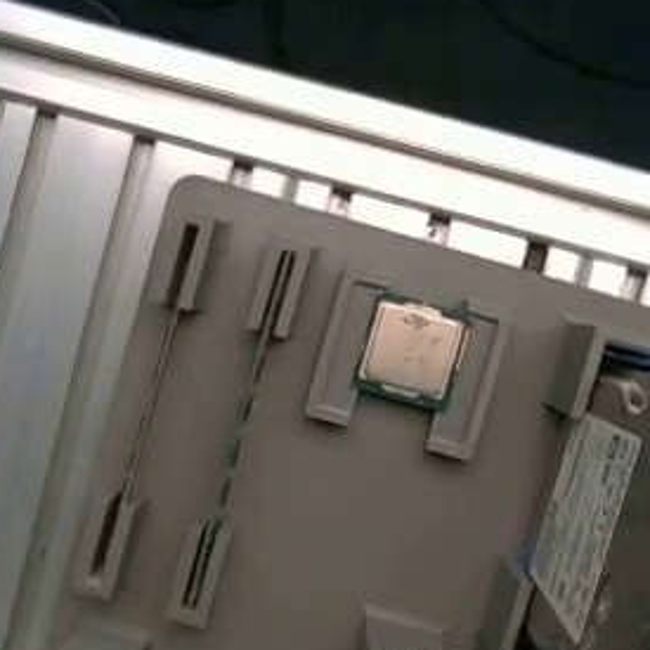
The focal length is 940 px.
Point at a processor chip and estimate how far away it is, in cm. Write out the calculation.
Position in the image: (412, 351)
Endpoints: (400, 399), (426, 305)
Size in pixels = √((426 - 400)² + (399 - 305)²) = 98 px
Actual size ≈ 3.6 cm
Depth = focal length × actual size / size in pixels = 940 × 3.6 / 98 = 34.5 cm
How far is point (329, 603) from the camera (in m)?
0.361
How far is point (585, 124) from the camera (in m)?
1.156
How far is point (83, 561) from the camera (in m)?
0.340
